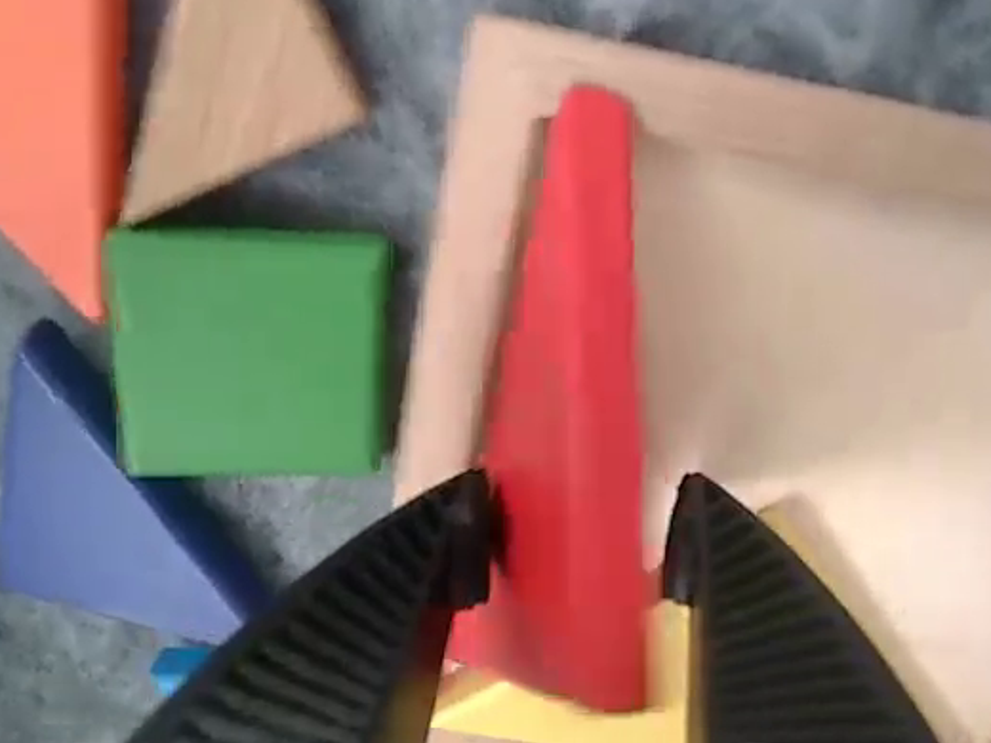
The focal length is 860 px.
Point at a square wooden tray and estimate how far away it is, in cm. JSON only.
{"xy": [896, 296], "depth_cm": 12.4}
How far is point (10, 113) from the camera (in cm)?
10.8
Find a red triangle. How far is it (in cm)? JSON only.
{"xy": [578, 484], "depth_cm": 9.8}
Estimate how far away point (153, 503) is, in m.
0.132
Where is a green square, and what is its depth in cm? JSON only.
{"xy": [248, 334], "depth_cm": 11.9}
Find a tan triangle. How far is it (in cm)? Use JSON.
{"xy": [252, 80], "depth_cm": 10.7}
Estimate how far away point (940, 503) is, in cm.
13.7
